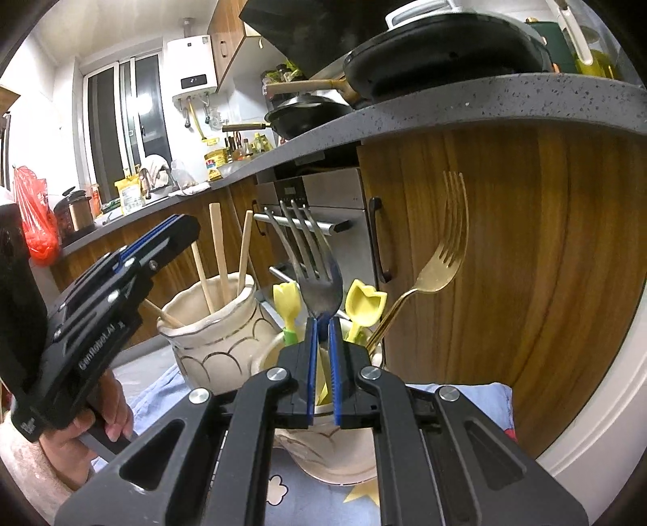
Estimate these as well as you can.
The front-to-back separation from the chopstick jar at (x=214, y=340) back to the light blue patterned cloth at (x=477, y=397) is 4.3 cm.
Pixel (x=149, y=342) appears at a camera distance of 118.0 cm.
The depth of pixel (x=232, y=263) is 136.3 cm.
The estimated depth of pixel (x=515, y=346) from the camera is 24.4 cm.
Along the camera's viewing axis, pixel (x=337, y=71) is 92.6 cm out.
